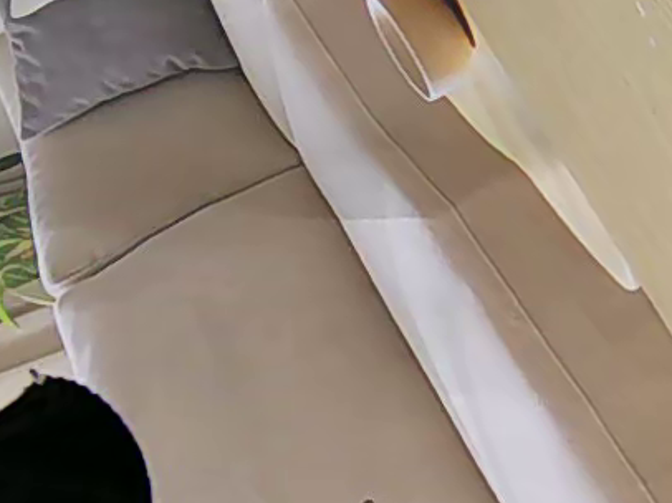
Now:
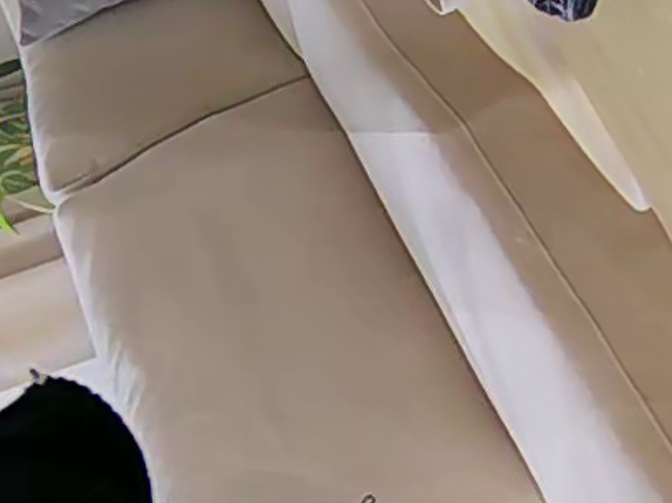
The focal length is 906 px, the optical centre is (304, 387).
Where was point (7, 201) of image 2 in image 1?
[8, 294]
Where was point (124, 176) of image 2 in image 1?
[123, 267]
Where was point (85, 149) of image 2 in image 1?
[84, 242]
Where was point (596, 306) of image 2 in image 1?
[589, 389]
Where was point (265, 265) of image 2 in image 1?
[262, 352]
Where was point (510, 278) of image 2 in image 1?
[503, 362]
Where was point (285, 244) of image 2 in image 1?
[281, 330]
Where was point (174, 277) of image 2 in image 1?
[172, 365]
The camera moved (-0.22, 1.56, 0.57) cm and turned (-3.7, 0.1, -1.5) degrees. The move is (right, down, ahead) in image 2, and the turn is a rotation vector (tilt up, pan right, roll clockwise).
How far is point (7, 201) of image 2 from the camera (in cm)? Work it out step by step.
Match in image 1: (8, 294)
Lens distortion: small
With the camera's turn undone = (8, 294) rotated by (3.7, -0.1, 1.5) degrees = (7, 226)
Shift in y = 226 - 201 = 25 px
Pixels from centre = 226 - 387 = -161 px
Depth = (focal length · move down - pixels from centre · move ahead) / shift = (906 · 1.56 - (-161) · 0.57) / 25 = (1413.36 - (-91.77)) / 25 = 1505.13 / 25 = 60.2 cm
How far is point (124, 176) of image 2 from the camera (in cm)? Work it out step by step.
Match in image 1: (123, 267)
Lens distortion: small
With the camera's turn undone = (123, 267) rotated by (3.7, -0.1, 1.5) degrees = (123, 202)
Shift in y = 202 - 176 = 26 px
Pixels from centre = 202 - 387 = -185 px
Depth = (focal length · move down - pixels from centre · move ahead) / shift = (906 · 1.56 - (-185) · 0.57) / 26 = (1413.36 - (-105.45)) / 26 = 1518.81 / 26 = 58.4 cm
